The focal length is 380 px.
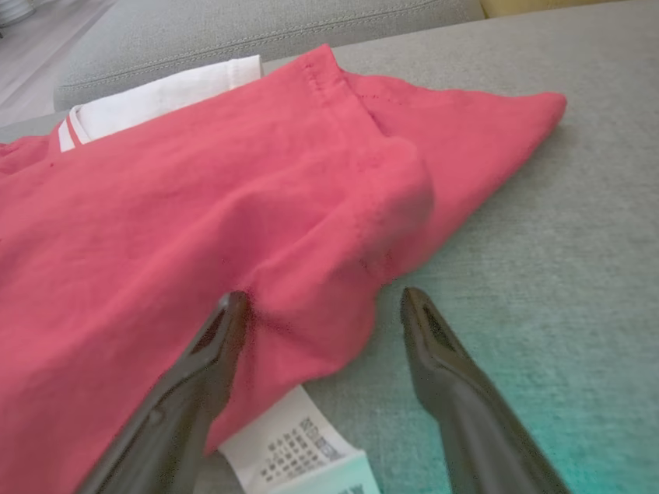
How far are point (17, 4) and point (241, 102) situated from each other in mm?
3630

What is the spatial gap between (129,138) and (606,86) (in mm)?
210

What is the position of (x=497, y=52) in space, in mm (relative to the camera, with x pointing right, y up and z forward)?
(90, 104, 212)

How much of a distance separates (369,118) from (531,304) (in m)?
0.093

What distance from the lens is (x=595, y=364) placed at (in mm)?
94

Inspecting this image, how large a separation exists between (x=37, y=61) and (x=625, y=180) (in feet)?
8.088

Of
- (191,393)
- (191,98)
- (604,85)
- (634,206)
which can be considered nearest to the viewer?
(191,393)

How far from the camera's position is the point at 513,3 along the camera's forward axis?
1.375ft

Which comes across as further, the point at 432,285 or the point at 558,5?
the point at 558,5

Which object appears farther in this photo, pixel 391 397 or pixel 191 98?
pixel 191 98

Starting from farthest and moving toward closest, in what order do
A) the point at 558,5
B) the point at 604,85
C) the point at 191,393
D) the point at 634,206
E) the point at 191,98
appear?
the point at 558,5, the point at 191,98, the point at 604,85, the point at 634,206, the point at 191,393

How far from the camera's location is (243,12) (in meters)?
0.453

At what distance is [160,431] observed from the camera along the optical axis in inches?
2.55

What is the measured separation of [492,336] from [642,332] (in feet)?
0.121

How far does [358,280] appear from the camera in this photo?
9.8 cm

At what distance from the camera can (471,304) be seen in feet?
0.361

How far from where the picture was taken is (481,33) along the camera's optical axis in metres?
0.237

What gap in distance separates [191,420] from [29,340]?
2.65 inches

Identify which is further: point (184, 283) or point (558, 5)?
point (558, 5)

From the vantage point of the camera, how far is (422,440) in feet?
0.294

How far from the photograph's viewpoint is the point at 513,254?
11.9cm

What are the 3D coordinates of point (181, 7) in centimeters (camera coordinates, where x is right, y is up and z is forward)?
(-18.6, 30.1, 48.7)

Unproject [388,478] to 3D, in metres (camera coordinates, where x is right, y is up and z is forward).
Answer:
(0.014, -0.054, 0.086)
